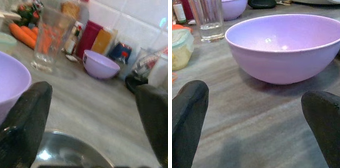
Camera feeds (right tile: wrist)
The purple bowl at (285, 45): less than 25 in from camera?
Yes
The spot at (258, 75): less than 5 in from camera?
No
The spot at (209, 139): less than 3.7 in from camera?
No
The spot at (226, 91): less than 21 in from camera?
Yes
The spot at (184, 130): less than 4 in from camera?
Yes
